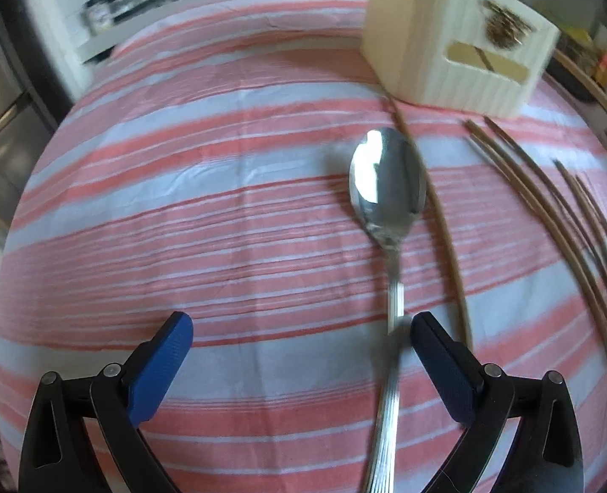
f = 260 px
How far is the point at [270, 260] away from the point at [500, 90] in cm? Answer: around 24.0 cm
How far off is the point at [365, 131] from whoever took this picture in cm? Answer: around 16.2 cm
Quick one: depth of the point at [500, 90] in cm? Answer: around 15.0 cm
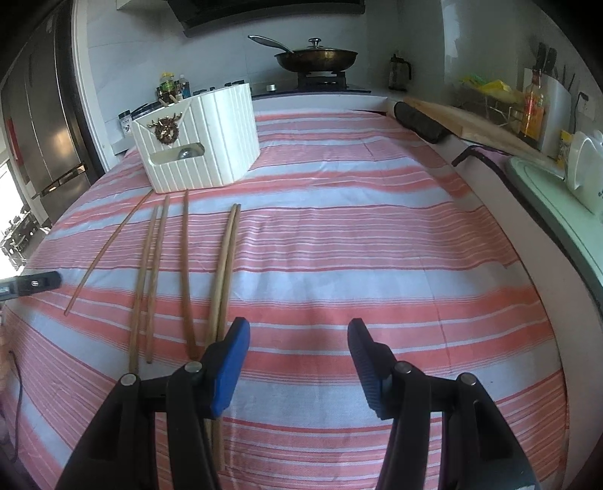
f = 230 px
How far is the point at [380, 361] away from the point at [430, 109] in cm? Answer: around 43.7 cm
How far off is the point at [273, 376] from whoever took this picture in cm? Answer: around 12.0 cm
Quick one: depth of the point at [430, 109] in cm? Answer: around 30.0 cm
